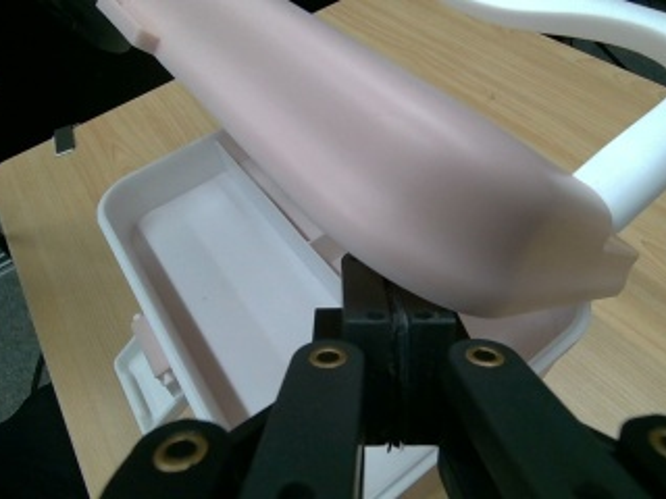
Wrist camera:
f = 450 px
Looking at this photo, what's the depth of point (585, 96) in inches? Format: JSON
Answer: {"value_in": 17.6}
Estimate how far from the lens point (510, 394) is. [inches] Format: JSON
Answer: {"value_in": 2.4}
Say which is more distant from the camera: point (53, 248) or point (92, 339). Format: JSON
Answer: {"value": "point (53, 248)"}
Distance, point (113, 281) to point (23, 429) in inches? Format: JSON
Answer: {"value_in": 6.6}
Point (506, 111) or point (113, 281): which one is farther away from the camera? Format: JSON
Answer: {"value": "point (506, 111)"}
What's the distance to point (23, 429) from the camera position in inches? Format: JSON
Answer: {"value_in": 16.2}
